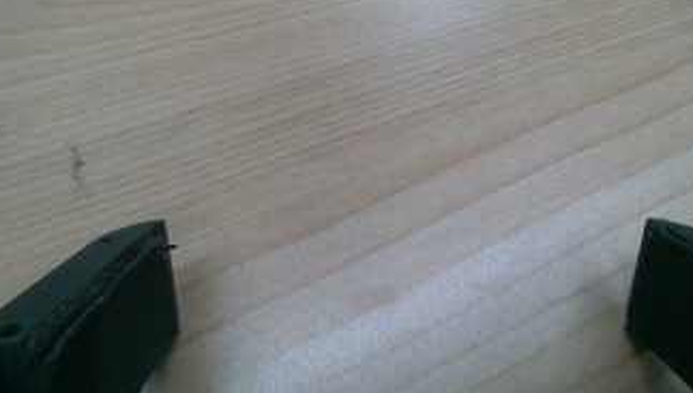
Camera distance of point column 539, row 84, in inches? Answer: 4.8
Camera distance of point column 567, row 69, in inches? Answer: 4.9
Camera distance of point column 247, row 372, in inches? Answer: 3.5
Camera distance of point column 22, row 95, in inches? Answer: 4.8
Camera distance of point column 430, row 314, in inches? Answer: 3.7
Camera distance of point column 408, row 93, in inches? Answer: 4.8
